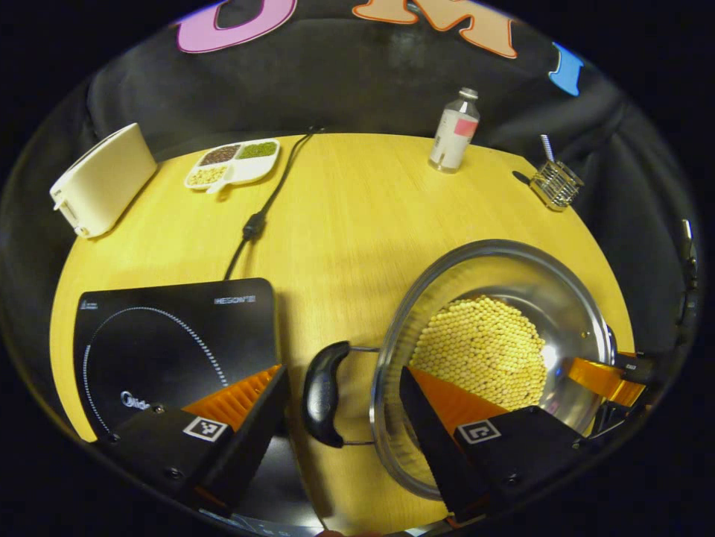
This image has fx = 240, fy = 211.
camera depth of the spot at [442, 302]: 8 inches
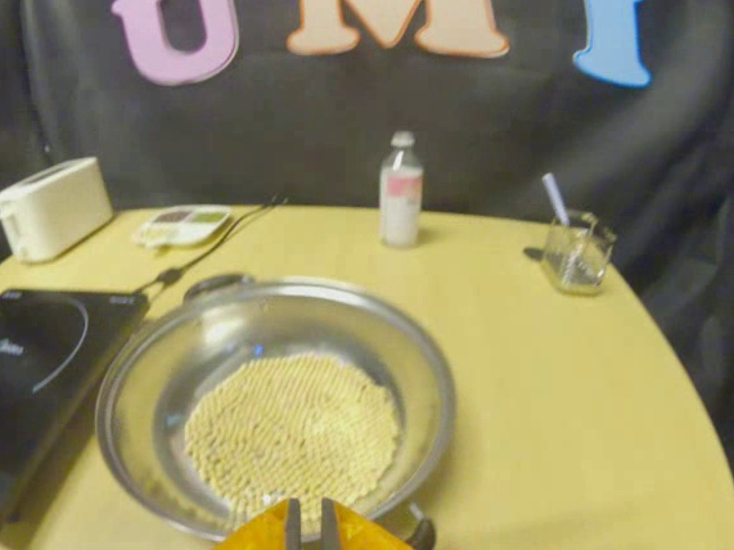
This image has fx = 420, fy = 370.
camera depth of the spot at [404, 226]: 24 inches
